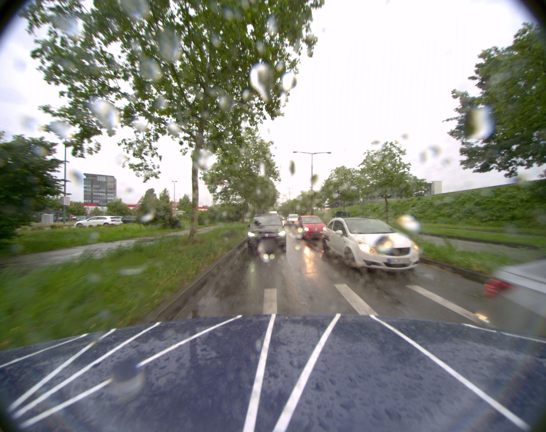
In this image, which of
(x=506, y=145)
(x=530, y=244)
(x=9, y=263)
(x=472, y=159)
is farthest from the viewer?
(x=472, y=159)

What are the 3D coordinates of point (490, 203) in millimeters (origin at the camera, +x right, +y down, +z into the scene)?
(29263, -2028, 25966)

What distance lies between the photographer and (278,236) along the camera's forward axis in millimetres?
8695

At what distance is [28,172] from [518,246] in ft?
71.3

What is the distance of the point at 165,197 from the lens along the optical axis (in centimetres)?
3336

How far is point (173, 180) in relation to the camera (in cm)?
5839

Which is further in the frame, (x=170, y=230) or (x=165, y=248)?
(x=170, y=230)

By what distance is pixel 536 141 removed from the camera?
15.2 metres

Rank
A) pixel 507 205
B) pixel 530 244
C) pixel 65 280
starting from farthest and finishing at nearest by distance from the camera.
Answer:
pixel 507 205, pixel 530 244, pixel 65 280

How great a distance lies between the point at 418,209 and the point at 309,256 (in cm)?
4004

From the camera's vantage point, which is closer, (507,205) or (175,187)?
(507,205)

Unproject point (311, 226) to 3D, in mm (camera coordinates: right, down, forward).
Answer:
(2259, 523, 11666)

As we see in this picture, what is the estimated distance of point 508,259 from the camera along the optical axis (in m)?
4.29

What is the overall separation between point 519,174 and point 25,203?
3223 cm

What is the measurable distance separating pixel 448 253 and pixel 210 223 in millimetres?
31657

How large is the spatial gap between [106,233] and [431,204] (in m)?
47.3

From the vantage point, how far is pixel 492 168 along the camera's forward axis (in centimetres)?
1933

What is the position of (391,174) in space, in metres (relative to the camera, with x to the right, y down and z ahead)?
(13.30, -4.92, 21.76)

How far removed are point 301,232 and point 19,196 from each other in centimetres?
1219

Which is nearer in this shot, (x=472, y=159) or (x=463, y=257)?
(x=463, y=257)

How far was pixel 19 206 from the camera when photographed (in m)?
7.16

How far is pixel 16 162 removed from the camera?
7556mm

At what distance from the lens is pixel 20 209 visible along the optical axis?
291 inches
